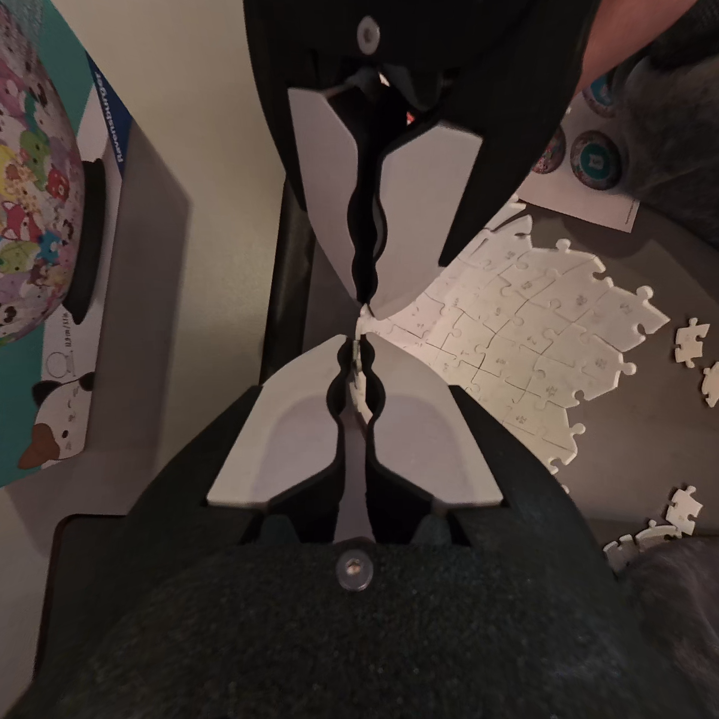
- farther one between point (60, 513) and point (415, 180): Point (60, 513)
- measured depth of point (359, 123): 0.09 m
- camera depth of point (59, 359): 0.14 m
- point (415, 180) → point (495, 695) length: 0.11 m
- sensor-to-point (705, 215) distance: 0.22 m
